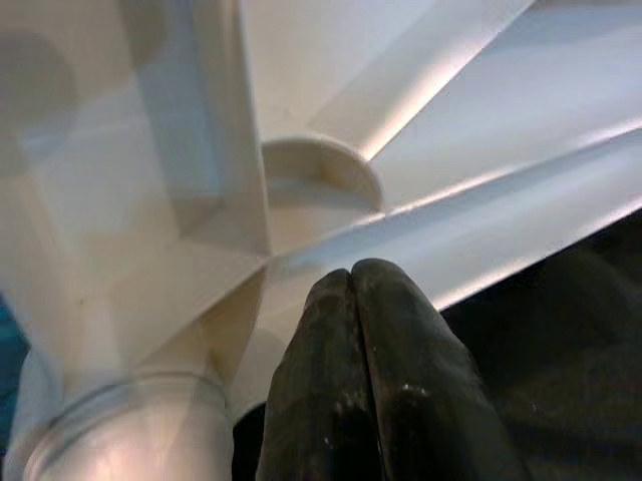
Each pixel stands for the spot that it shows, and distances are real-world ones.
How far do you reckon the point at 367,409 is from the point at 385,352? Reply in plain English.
The Euclidean distance from the point at 367,409 to the point at 385,352 measures 0.9 centimeters.
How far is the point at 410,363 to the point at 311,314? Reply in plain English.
The estimated distance from the point at 311,314 to the point at 410,363 is 2.1 centimeters.
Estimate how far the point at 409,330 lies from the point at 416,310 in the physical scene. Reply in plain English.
The actual distance between the point at 416,310 and the point at 409,330 is close to 0.6 centimeters.
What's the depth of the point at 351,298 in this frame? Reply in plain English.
The range from the camera to the point at 351,298 is 7.7 centimeters.
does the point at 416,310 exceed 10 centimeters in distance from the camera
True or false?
false
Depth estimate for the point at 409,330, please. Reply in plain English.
The estimated depth of the point at 409,330 from the camera is 6.5 centimeters.
